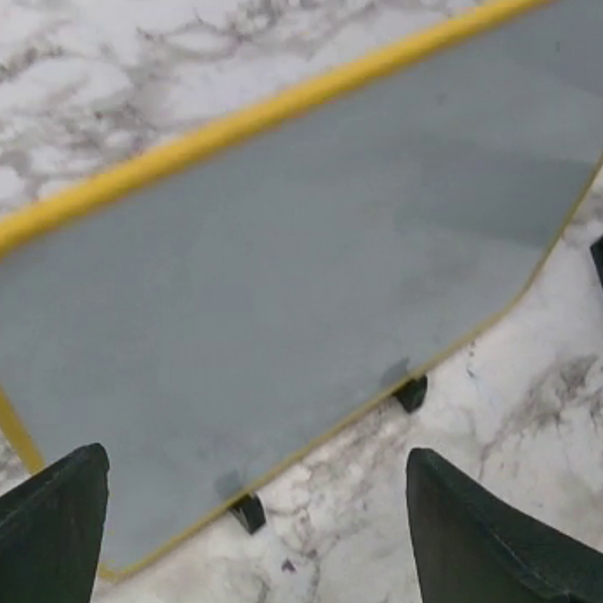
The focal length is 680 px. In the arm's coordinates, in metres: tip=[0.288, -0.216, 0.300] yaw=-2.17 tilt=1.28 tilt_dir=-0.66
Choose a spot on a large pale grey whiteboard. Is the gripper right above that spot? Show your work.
Large pale grey whiteboard: pixel (195, 311)
Going straight down, the gripper lands at: (183, 590)
Offset right in the picture ≈ -0.012 m
Offset up in the picture ≈ 0.068 m
Picture right, in the arm's axes = (cos(yaw), sin(yaw)) = (cos(-2.17), sin(-2.17)) = (-0.564, -0.826)
Picture up, in the arm's axes = (-sin(yaw), cos(yaw)) = (0.826, -0.564)
Move = offset right × picture right + offset up × picture up = -0.012 × (-0.564, -0.826) + 0.068 × (0.826, -0.564) = (0.063, -0.028) m
Goal = tip + move = (0.288, -0.216) + (0.063, -0.028) = (0.351, -0.244) m
Length of the move = √(0.063² + (-0.028)²) = 0.069 m
Lined up (within 0.02 m)? 0.069 ≥ 0.02, so no
